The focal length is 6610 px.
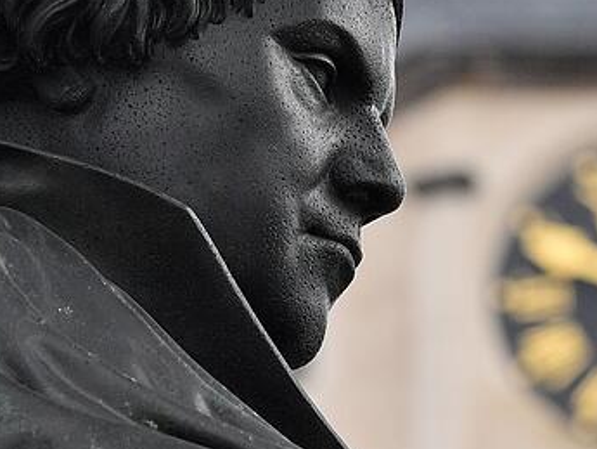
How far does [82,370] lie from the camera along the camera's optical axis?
3804 millimetres

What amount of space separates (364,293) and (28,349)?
4140cm

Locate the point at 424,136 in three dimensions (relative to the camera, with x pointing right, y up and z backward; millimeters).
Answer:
(847, 592, -44296)

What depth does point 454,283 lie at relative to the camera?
4488 cm

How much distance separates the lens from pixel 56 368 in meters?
3.80

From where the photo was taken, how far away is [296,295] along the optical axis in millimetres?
4080

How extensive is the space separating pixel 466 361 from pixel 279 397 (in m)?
40.8

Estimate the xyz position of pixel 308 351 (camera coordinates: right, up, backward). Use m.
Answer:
(0.01, -0.08, -4.11)

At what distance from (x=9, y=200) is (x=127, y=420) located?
0.28 m

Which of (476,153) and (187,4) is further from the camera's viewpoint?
(476,153)

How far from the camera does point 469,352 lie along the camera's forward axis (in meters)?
44.8

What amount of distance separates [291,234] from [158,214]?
0.16m

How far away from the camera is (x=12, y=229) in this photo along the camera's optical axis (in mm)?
3931

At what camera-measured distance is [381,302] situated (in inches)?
1787

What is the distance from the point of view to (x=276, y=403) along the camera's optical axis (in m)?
3.96

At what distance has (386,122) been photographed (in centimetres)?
419

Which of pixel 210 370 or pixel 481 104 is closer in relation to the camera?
pixel 210 370

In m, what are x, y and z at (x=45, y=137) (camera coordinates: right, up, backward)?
(-0.15, 0.05, -4.06)

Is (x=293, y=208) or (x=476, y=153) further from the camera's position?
(x=476, y=153)

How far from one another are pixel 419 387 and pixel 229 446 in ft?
135

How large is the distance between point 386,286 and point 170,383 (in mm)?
41570
